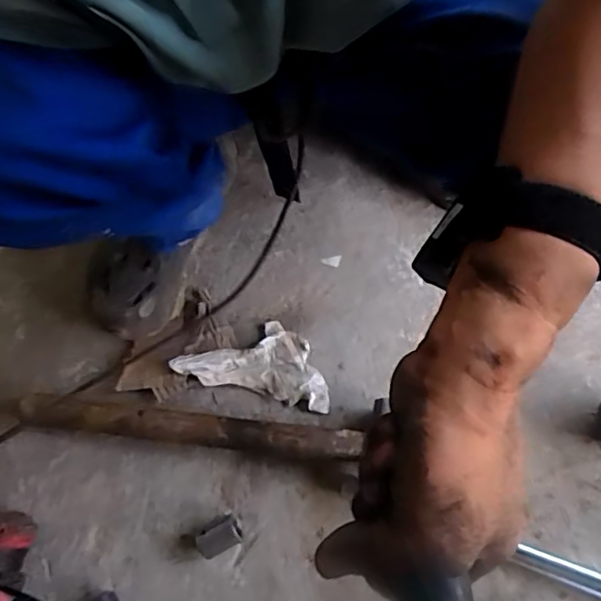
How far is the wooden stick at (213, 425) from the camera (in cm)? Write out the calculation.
Edge pixels: (19, 407), (363, 449)
Actual size ≈ 36.3 cm
Size in pixels = √((363 - 19)² + (449 - 407)²) = 347 px
Focal length ≈ 560 px
Depth = focal length · actual size / size in pixels = 560 · 36.3 / 347 = 58.6 cm
